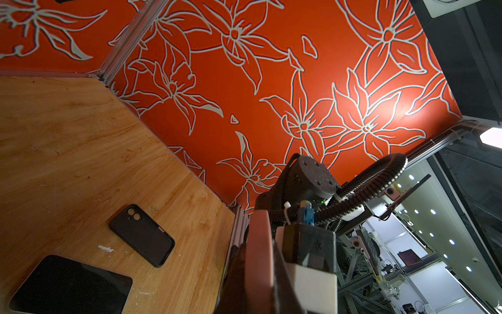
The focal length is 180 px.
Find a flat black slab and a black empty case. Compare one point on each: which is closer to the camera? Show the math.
Flat black slab: pixel (70, 285), depth ≈ 28.8 cm
Black empty case: pixel (141, 235), depth ≈ 42.1 cm
Comparison: 28.8 < 42.1
Answer: flat black slab
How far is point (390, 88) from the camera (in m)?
0.644
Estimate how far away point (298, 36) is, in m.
0.608
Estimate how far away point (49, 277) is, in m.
0.276
